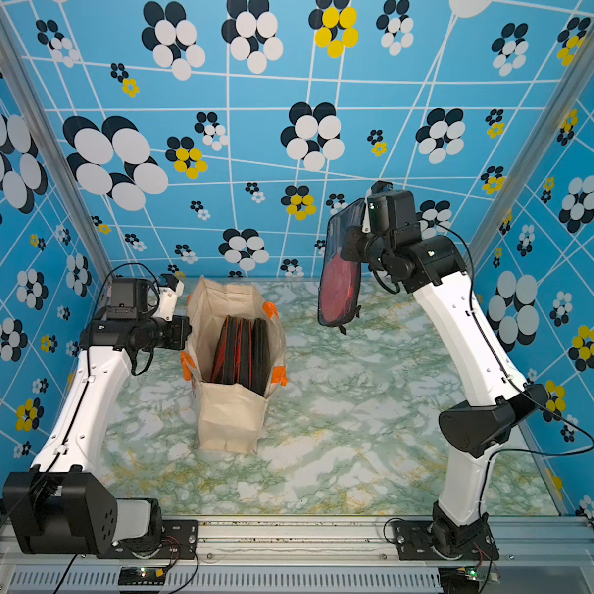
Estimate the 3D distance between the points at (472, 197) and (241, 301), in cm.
72.1
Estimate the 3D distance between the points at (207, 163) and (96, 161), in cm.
28.8
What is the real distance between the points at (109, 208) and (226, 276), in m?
0.419
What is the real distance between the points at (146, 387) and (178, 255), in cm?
44.7
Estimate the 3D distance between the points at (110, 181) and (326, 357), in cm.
76.9
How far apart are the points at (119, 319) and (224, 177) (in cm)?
55.5
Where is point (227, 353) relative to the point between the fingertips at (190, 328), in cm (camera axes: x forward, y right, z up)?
3.8, 7.8, -5.9
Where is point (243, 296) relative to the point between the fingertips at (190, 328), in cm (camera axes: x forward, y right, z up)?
8.1, 11.2, 7.4
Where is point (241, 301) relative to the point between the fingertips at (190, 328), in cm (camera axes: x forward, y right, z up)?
9.8, 10.7, 6.3
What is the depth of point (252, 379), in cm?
80.7
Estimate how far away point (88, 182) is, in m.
0.990
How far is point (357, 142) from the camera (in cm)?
91.9
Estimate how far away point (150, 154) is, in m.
0.938
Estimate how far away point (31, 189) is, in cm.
85.9
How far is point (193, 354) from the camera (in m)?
0.794
